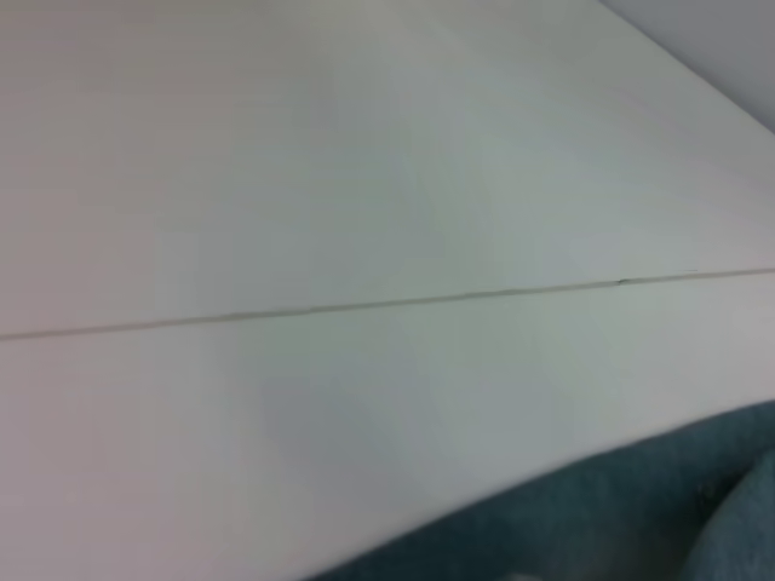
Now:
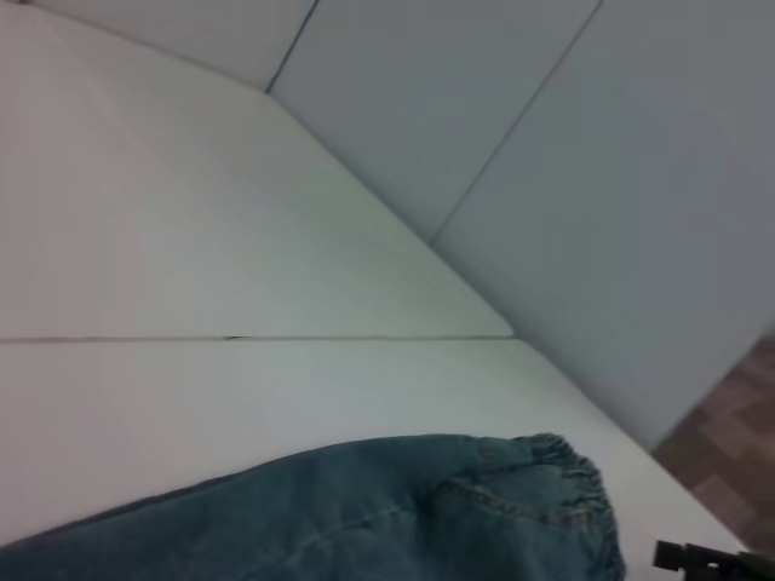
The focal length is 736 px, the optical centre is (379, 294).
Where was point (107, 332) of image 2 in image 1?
[513, 284]
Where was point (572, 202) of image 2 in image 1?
out of view
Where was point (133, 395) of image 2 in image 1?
[548, 345]
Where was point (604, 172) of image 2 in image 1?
out of view
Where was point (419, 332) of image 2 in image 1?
out of view
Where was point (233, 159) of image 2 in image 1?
[582, 84]
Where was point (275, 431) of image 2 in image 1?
[682, 380]
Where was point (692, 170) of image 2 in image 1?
out of view
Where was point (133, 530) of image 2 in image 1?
[582, 479]
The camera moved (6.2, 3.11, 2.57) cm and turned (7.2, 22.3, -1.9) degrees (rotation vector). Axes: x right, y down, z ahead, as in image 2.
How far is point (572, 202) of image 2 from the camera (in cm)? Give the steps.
Same point in image 1: out of view, so can't triangulate
Depth ≈ 90.5 cm
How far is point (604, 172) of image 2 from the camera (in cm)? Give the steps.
Same point in image 1: out of view, so can't triangulate
Depth ≈ 88.3 cm
